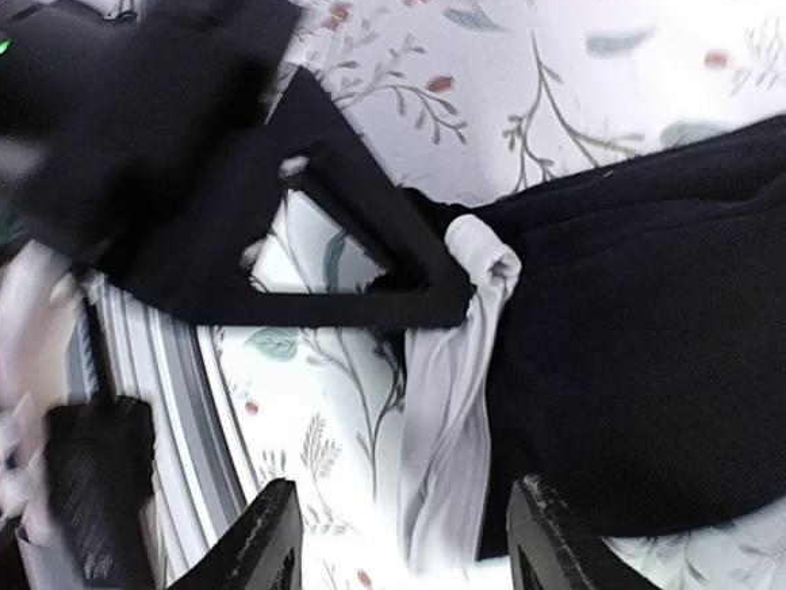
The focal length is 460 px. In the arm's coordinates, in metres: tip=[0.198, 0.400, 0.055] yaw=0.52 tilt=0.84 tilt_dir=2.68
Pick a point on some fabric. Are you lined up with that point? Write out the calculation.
Fabric: pixel (445, 430)
Spot straight below the gripper: (476, 462)
Error right in the picture ~ -0.007 m
Error up in the picture ~ 0.010 m
Picture right, in the arm's axes = (cos(yaw), sin(yaw)) = (cos(0.52), sin(0.52)) = (0.868, 0.497)
Picture up, in the arm's axes = (-sin(yaw), cos(yaw)) = (-0.497, 0.868)
Move = error right * picture right + error up * picture up = -0.007 * (0.868, 0.497) + 0.010 * (-0.497, 0.868) = (-0.011, 0.005) m
New position = tip + move = (0.198, 0.400) + (-0.011, 0.005) = (0.187, 0.405) m
Distance to move = sqrt((-0.011)**2 + 0.005**2) = 0.012 m
Lined up (within 0.02 m)? 0.012 < 0.02, so yes
